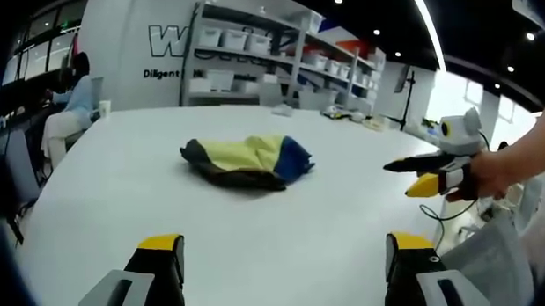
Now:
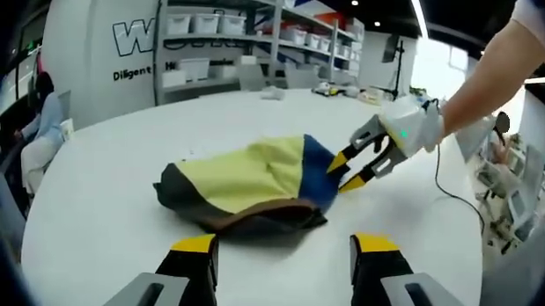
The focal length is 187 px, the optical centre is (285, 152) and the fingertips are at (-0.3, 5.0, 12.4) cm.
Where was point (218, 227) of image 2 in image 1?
[213, 173]
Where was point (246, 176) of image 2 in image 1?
[240, 154]
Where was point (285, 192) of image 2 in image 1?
[263, 168]
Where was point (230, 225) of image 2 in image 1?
[221, 173]
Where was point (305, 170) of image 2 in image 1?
[280, 157]
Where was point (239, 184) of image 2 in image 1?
[235, 157]
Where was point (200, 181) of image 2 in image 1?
[211, 151]
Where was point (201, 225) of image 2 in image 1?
[203, 177]
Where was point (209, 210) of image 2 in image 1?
[211, 166]
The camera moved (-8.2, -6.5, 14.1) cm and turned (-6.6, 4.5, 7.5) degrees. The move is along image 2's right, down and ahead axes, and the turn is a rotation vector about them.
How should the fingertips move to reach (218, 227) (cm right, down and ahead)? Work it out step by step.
In image 1: (213, 173)
Lens distortion: too large to triangulate
Depth by eye ≈ 19.1 cm
Right of the camera ≈ -7.6 cm
Down from the camera ≈ 8.5 cm
Offset = (right, down, depth) − fingertips = (-7.6, 8.5, 19.1) − (-0.3, 5.0, 12.4) = (-7.3, 3.5, 6.7) cm
Between the fingers? no
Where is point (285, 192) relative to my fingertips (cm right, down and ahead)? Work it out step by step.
In image 1: (263, 168)
Lens distortion: small
Without the rotation = (263, 168) rotated by (6.6, -4.5, -7.5) degrees = (249, 150)
Shift in y = 150 − 192 = -42 px
Pixels from centre = 150 − 152 = -2 px
Depth = (focal length × move down − pixels from centre × move ahead) ÷ shift = (187 × (-6.5) − (-2) × 14.1) ÷ (-42) = (-1215.5 − (-28.2)) ÷ (-42) = -1187.3 ÷ (-42) = 28.3 cm
Right of the camera = (x − centre x) × depth ÷ focal length = (285 − 285) × 28.3 ÷ 187 = 0.0 cm
Down from the camera = (y − centre y) × depth ÷ focal length = (192 − 152) × 28.3 ÷ 187 = 6.1 cm
Offset = (right, down, depth) − fingertips = (0.0, 6.1, 28.3) − (-0.3, 5.0, 12.4) = (0.3, 1.1, 15.9) cm
Between the fingers? no
